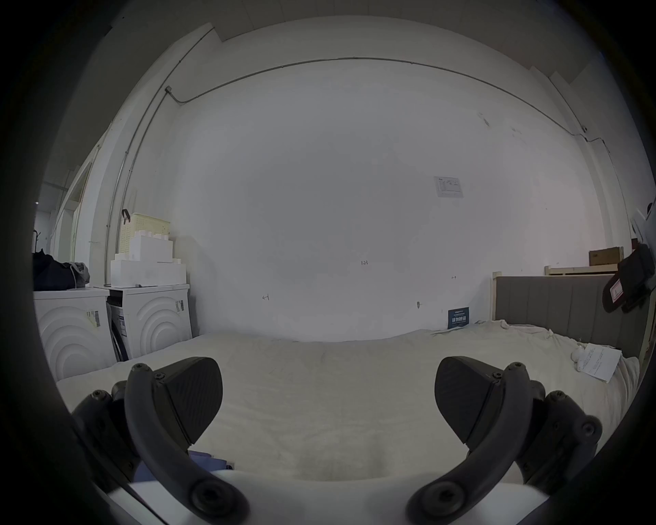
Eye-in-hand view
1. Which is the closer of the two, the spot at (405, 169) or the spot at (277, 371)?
spot at (277, 371)
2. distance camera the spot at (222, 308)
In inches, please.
49.4
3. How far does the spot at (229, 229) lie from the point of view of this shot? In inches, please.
50.5
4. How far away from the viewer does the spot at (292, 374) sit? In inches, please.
26.7
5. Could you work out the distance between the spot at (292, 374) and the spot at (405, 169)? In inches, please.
54.9
